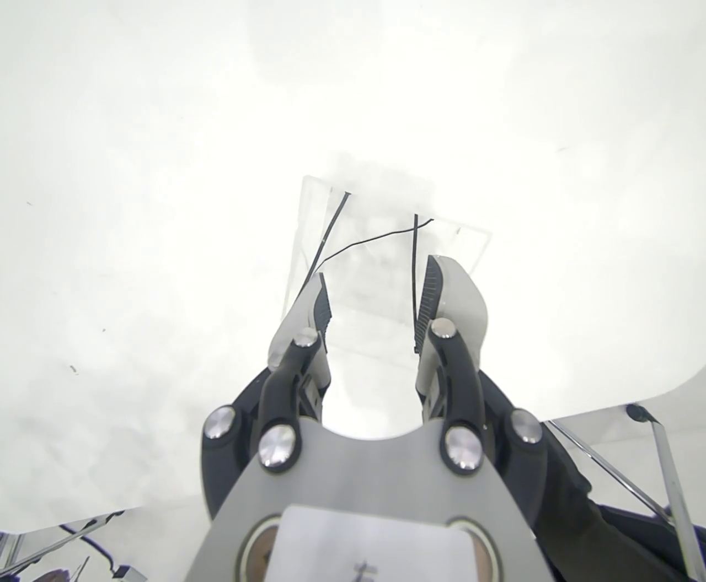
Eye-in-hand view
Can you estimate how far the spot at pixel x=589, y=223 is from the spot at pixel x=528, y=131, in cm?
approx 6.5 centimeters
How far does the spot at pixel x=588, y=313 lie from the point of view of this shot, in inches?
6.5 inches from the camera.
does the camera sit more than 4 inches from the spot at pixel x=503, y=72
Yes
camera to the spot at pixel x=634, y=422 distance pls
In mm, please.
Roughly 1017 millimeters from the viewpoint.
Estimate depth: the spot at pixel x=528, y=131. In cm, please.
I'd estimate 13.0 centimeters.
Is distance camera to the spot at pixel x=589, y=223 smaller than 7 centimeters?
No
